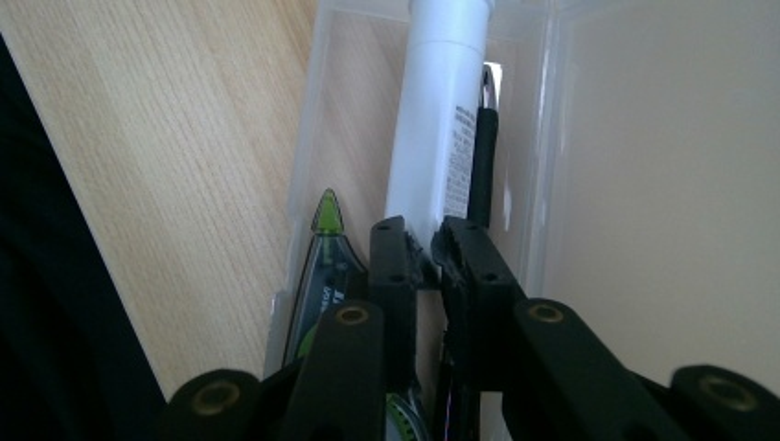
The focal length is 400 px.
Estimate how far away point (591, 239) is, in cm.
14.1
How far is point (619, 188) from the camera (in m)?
0.143
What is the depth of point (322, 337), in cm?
6.4
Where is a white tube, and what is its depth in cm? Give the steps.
Pixel: (447, 32)
Opposite edges: (398, 118), (473, 127)
Size in pixels = sqrt((473 - 398)^2 + (127 - 118)^2) = 76 px
True size: about 1.9 cm
Depth = focal length * true size / size in pixels = 400 * 1.9 / 76 = 10.0 cm
